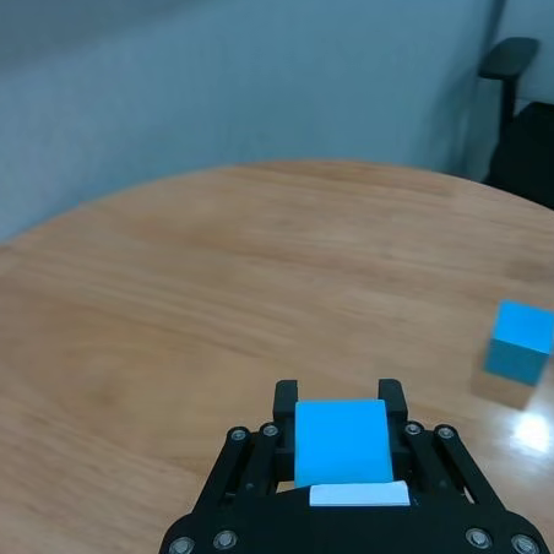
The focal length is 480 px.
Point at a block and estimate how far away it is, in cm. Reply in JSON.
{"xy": [525, 330], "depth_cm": 25.3}
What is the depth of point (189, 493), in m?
0.234
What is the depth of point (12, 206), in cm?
39.1
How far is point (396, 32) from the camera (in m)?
0.787
